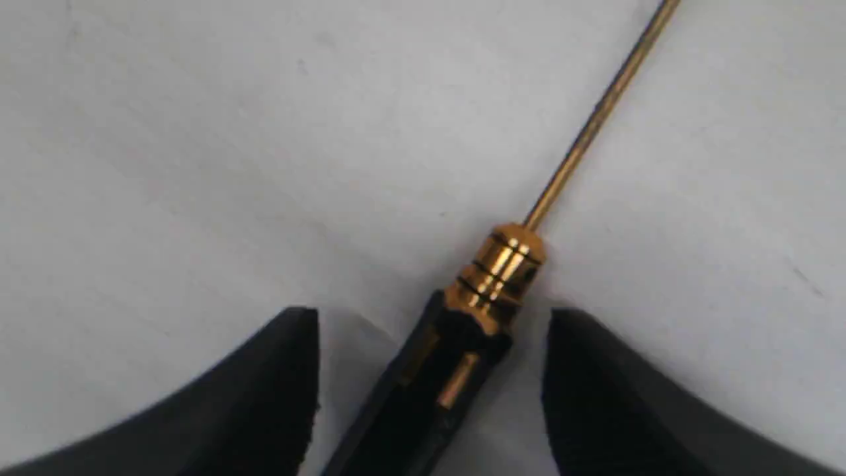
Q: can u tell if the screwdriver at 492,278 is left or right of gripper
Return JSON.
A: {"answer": "right"}
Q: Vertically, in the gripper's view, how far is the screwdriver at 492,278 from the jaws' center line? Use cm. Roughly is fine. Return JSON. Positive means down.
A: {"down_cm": -2}
